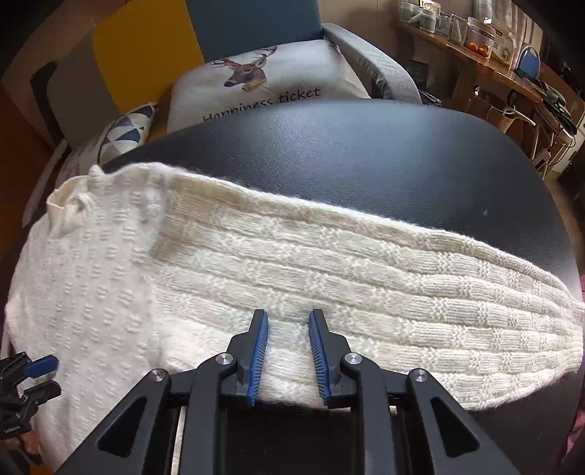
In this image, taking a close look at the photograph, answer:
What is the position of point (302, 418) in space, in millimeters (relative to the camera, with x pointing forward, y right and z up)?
(105, 9, -95)

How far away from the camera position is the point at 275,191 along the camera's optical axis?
6.64 inches

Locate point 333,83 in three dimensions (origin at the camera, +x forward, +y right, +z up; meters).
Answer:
(0.396, 0.104, 0.388)

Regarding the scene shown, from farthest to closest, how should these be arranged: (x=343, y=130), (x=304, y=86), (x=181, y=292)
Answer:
(x=304, y=86)
(x=343, y=130)
(x=181, y=292)

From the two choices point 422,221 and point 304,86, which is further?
point 304,86

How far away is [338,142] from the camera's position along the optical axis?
0.18 meters

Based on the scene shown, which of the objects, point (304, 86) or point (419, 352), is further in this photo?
point (304, 86)

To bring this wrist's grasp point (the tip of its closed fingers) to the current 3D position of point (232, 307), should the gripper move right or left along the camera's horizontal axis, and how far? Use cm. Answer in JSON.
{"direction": "left", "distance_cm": 3.4}

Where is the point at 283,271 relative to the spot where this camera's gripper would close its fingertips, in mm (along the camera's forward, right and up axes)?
(6, -3, 26)

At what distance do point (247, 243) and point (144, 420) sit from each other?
0.12 metres

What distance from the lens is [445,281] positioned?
0.383ft

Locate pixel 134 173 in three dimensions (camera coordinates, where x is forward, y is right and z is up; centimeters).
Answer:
(17.9, -15.6, 8.2)

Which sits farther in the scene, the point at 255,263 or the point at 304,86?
the point at 304,86

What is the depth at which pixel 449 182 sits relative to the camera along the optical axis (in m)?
0.15

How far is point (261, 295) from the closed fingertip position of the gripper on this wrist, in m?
0.02

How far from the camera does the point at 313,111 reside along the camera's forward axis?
20.5 cm

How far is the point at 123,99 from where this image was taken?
0.50 m

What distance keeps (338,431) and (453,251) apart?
13.4 cm

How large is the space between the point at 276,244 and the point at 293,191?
1.94 inches

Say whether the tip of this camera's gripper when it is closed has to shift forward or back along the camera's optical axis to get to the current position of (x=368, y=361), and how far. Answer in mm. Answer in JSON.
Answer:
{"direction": "back", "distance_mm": 56}

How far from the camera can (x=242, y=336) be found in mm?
94

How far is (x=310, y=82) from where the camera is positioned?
397mm

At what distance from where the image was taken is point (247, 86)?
408 millimetres

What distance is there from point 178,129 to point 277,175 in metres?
0.45

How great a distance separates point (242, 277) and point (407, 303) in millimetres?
102

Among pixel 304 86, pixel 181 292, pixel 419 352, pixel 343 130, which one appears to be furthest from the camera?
pixel 304 86

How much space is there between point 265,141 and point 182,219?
107mm
